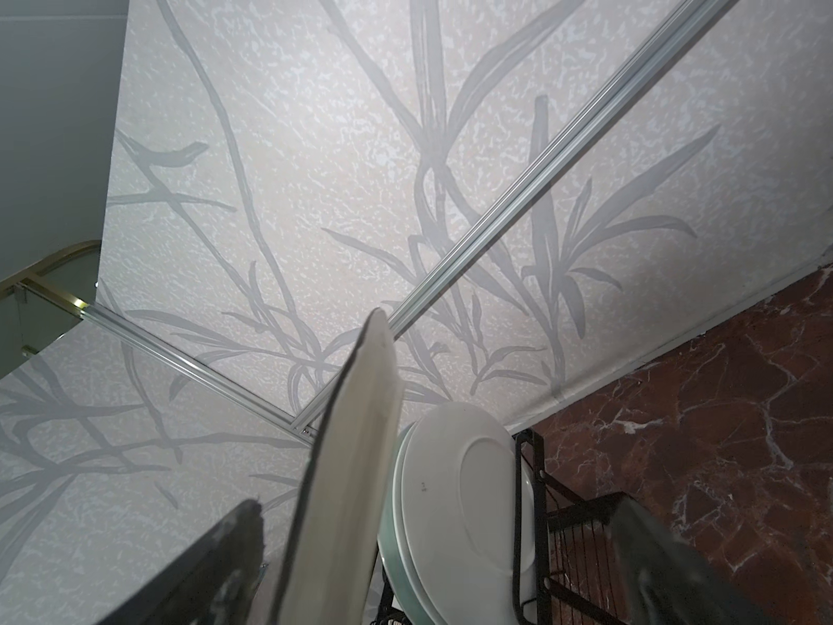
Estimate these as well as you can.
[request] For the white plate @ (458,500), what's the left/right correction for the gripper? A rough figure will do.
[reply] right 19 millimetres
[request] If the end effector travels 60 millimetres straight along where it's pointed, does it stop short of the white plate @ (458,500)?
[reply] yes
